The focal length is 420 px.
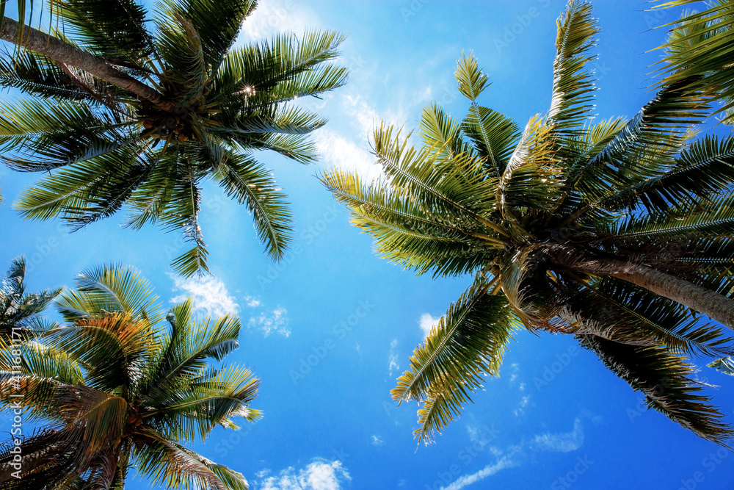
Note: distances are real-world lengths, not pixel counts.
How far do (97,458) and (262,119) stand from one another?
736 centimetres

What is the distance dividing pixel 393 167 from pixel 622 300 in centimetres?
437

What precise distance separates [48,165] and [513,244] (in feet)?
27.6

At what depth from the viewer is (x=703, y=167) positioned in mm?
6090

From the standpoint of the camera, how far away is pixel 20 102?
7.97 m

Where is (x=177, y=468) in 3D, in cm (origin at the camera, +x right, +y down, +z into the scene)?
(-348, 410, 768)

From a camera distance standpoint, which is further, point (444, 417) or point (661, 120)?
point (444, 417)

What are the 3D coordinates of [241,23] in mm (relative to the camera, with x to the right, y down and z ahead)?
(-2388, -4216, 7984)

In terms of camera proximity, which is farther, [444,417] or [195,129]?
[195,129]

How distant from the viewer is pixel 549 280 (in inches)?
291

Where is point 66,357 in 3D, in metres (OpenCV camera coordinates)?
(-5.63, 2.10, 7.83)

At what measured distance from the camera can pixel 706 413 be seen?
20.3ft

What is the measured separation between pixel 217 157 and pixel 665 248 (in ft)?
25.7

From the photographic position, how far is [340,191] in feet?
24.0

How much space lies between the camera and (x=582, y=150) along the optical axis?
7.61 m

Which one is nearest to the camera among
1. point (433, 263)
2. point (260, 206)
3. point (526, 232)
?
point (526, 232)

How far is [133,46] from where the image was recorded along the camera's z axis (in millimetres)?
7910

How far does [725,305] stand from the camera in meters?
4.39

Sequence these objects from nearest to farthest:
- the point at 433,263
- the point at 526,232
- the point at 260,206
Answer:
the point at 526,232 < the point at 433,263 < the point at 260,206

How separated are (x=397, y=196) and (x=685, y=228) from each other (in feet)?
15.2

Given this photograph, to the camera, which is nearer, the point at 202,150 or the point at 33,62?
the point at 33,62

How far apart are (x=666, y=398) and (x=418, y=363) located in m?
3.87

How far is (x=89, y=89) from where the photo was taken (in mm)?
7984
